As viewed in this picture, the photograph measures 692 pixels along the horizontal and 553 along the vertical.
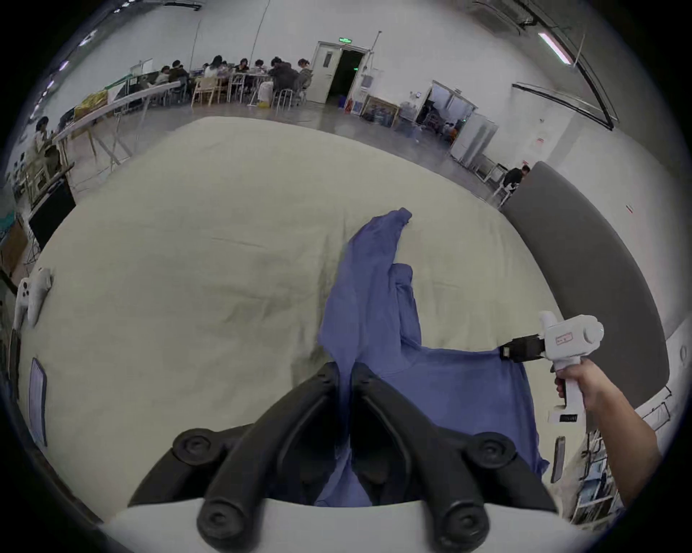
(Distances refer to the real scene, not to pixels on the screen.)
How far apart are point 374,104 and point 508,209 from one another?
562.6 centimetres

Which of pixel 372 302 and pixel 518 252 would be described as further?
pixel 518 252

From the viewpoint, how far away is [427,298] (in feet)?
1.219

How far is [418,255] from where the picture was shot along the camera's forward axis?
44.2cm

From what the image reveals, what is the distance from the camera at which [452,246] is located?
1.729 feet

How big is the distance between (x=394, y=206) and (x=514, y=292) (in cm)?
48.3

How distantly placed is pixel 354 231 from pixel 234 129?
75.8cm

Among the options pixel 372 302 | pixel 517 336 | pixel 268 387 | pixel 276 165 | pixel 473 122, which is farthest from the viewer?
pixel 473 122

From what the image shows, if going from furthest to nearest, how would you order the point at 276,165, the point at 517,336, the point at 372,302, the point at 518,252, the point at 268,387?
the point at 518,252 → the point at 276,165 → the point at 517,336 → the point at 372,302 → the point at 268,387

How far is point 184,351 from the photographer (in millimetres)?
193

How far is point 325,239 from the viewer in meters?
0.380

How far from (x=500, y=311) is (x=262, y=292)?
0.547 m

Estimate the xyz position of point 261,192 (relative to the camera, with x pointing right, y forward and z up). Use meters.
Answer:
(-0.191, 0.414, 0.193)

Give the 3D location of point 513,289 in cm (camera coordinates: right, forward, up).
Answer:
(54.3, 52.1, -4.0)

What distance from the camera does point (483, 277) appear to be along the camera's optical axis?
1.606ft

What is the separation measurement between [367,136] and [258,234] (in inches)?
152.58

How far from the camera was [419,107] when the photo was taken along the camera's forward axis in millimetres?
4560

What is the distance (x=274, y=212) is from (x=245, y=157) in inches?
11.83

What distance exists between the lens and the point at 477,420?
0.179m

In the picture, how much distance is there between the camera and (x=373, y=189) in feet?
1.886

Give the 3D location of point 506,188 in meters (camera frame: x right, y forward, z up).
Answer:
(3.787, 3.541, 2.103)

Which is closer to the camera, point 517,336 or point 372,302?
point 372,302

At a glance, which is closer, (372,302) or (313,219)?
(372,302)
